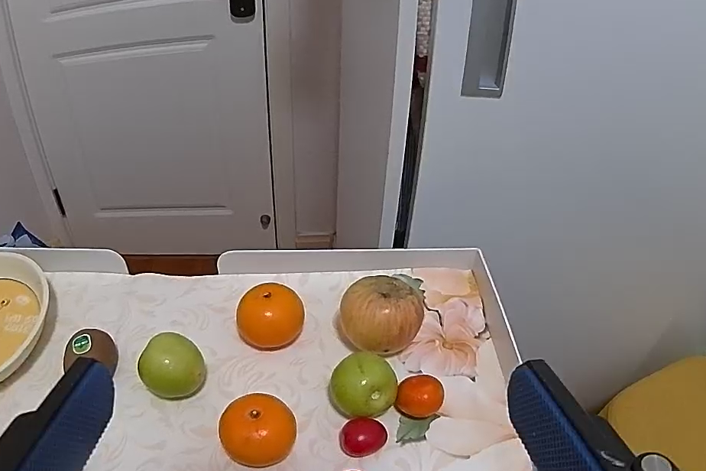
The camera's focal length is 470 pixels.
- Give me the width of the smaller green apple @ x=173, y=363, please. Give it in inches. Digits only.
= 2.2
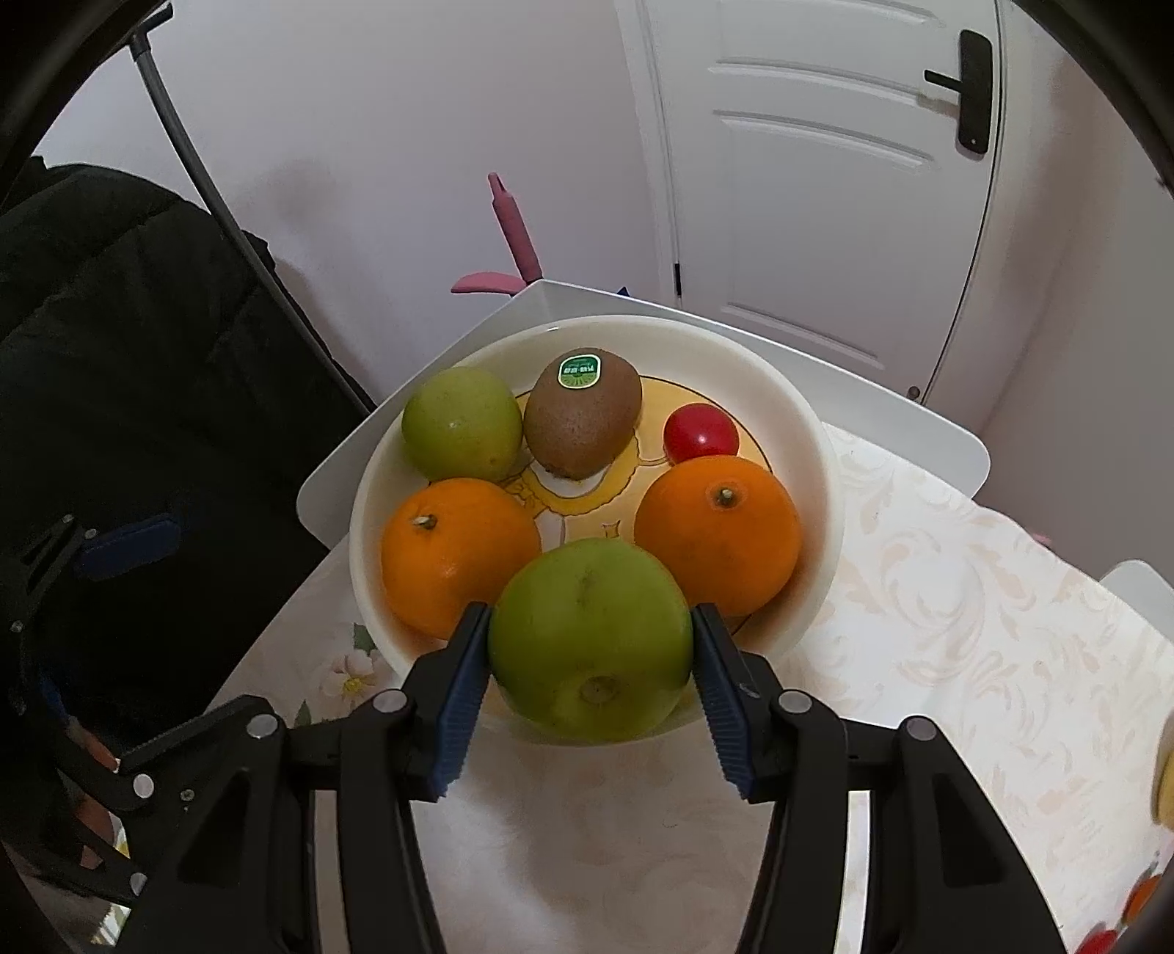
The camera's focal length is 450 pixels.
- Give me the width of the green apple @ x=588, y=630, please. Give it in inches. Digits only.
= 1.9
